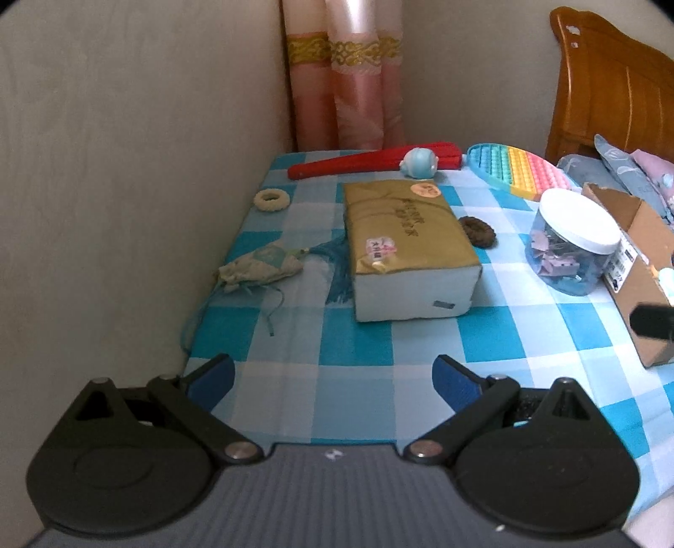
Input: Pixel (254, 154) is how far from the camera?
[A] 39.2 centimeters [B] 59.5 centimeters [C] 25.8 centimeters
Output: A
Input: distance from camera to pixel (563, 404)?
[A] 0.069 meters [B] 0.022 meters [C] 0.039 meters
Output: A
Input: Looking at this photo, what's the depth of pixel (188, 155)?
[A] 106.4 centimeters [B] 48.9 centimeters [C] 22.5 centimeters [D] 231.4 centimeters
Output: C
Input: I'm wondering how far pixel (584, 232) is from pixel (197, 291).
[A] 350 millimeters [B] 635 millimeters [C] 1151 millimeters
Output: A
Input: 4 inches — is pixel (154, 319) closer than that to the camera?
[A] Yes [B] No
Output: B
